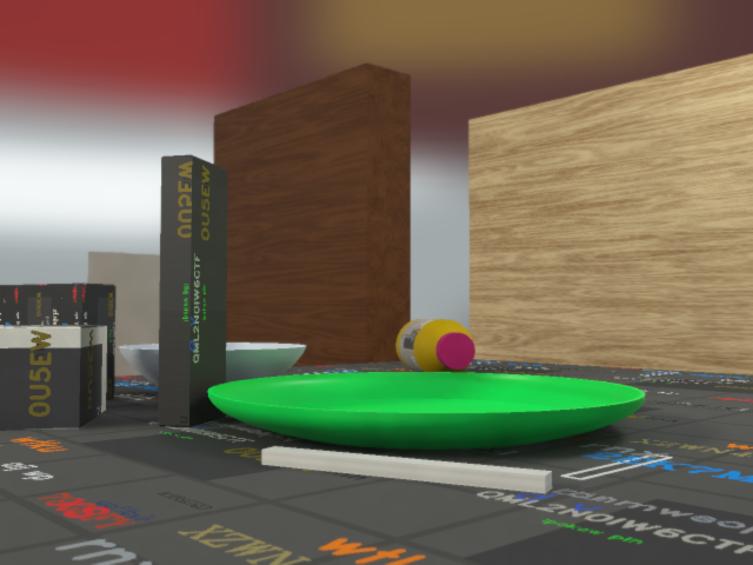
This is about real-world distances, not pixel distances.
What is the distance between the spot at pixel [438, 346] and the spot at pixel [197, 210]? 12.1 in
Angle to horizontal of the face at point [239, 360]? 54°
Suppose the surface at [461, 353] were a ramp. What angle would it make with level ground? 90°
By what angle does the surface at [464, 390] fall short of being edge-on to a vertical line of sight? 62°
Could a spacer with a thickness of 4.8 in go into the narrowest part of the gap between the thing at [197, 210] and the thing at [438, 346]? Yep
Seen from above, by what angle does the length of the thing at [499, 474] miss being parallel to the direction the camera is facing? 64°
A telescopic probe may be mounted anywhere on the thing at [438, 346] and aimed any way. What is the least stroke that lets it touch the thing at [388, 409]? 5.9 in
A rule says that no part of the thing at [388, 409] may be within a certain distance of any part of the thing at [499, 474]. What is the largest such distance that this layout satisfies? 0.5 in
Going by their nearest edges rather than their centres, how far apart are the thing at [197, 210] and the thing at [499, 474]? 4.0 in
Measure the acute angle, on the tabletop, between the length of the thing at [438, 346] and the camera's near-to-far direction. 11°
